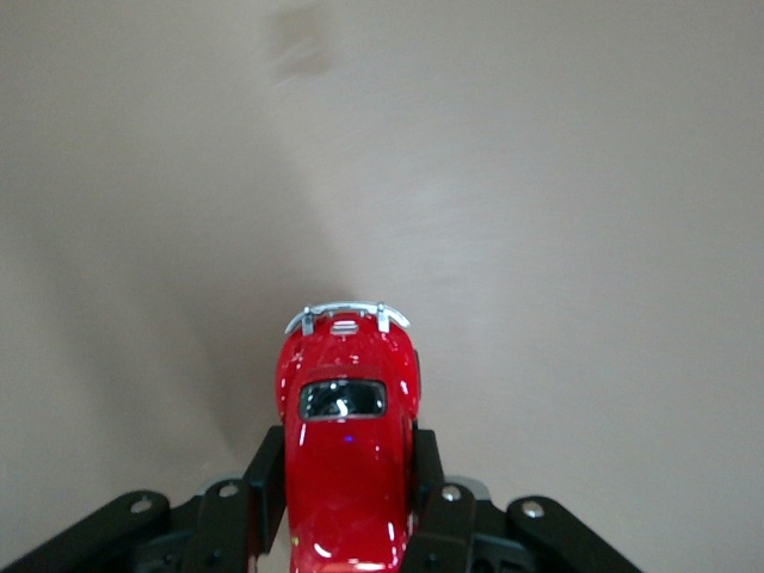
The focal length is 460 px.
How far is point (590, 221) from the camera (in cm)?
21.5
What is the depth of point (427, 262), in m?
0.207
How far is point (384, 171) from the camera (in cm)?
20.4
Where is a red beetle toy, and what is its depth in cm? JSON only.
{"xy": [349, 364], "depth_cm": 13.9}
